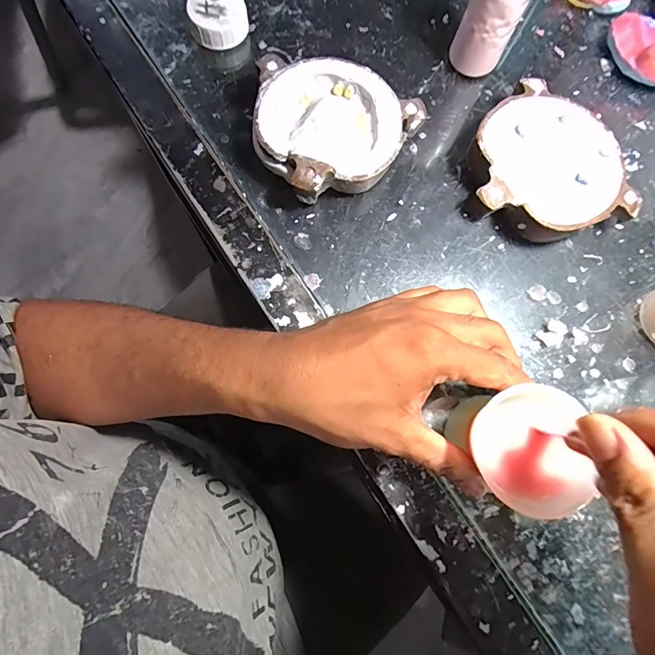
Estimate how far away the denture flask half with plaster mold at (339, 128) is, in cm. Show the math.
Edges: (251, 121), (426, 121)
Physical size ≈ 12.1 cm
Size in pixels = 426 - 251 = 175 px
Focal length ≈ 410 px
Depth = focal length * physical size / size in pixels = 410 * 12.1 / 175 = 28.3 cm
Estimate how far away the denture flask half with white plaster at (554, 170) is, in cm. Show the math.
Edges: (499, 102), (634, 217)
Physical size ≈ 12.1 cm
Size in pixels = sqrt((634 - 499)^2 + (217 - 102)^2) = 177 px
Depth = focal length * physical size / size in pixels = 410 * 12.1 / 177 = 28.0 cm
